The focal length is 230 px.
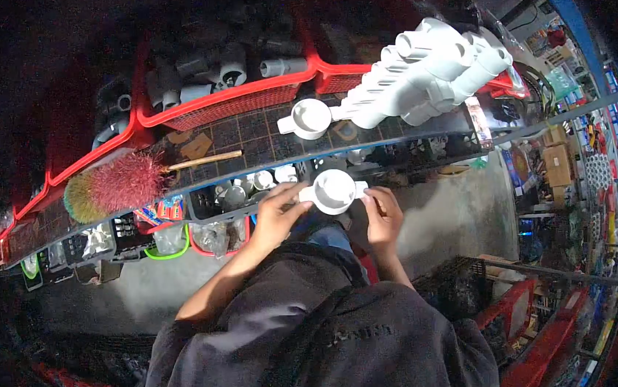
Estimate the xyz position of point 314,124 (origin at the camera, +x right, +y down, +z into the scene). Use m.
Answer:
(0.010, -0.119, 0.375)

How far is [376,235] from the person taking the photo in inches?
13.47

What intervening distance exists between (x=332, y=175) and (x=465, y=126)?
0.374m

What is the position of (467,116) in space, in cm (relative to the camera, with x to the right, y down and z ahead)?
(39.3, -19.9, 43.6)

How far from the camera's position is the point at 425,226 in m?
1.346

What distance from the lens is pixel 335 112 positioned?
37.2 centimetres

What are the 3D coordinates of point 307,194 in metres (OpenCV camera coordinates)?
(-0.003, 0.001, 0.348)

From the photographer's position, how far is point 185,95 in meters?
0.266

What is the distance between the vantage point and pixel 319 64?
276mm

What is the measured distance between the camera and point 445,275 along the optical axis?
109.8cm

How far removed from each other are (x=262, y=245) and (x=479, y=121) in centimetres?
58.3

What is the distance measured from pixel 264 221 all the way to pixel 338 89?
25.5cm

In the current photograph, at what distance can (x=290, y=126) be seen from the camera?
363mm

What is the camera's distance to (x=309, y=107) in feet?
1.243

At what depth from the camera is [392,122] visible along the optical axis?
41.1cm
